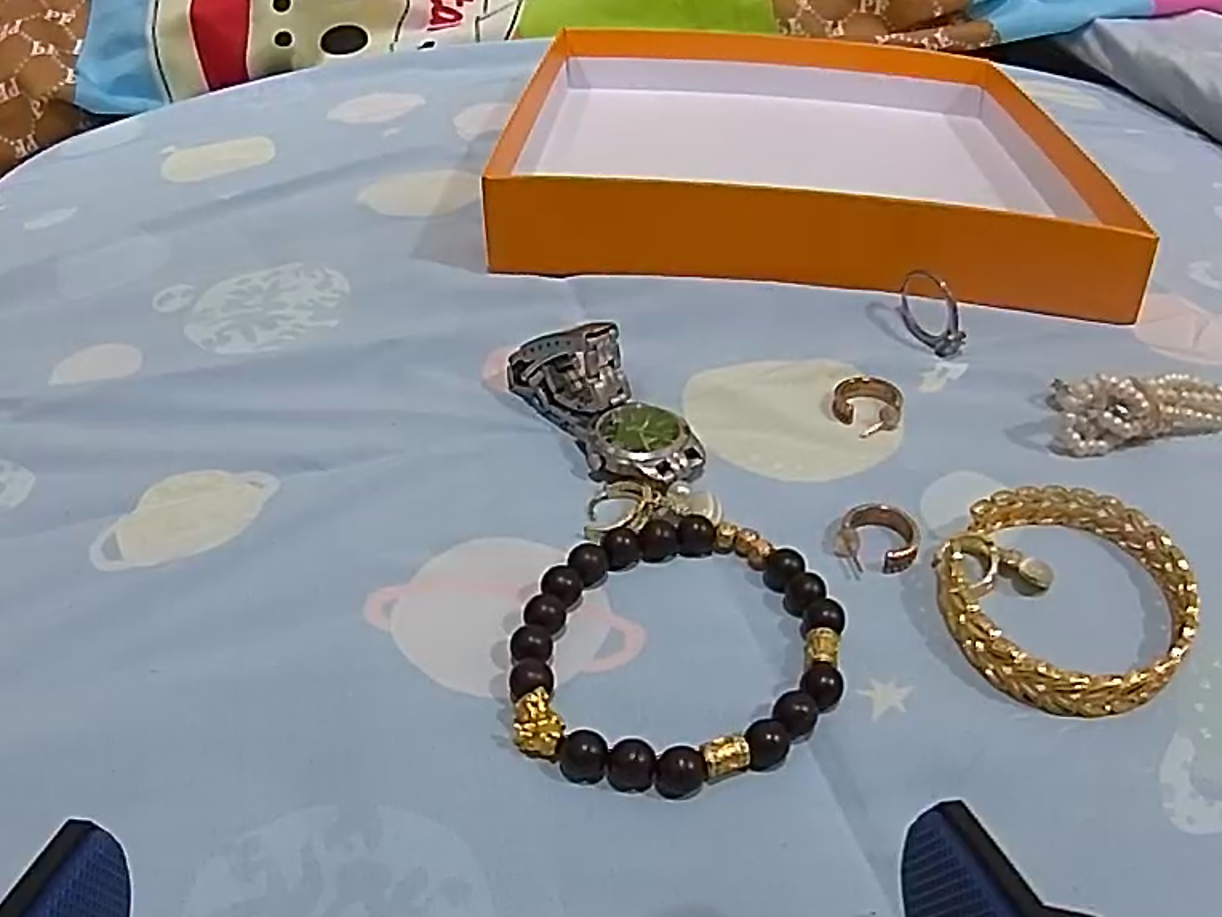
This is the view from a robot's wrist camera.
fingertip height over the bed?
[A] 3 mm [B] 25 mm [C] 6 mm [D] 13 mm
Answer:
B
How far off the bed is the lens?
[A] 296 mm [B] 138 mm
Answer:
B
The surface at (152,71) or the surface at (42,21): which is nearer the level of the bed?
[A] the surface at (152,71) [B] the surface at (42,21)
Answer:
A
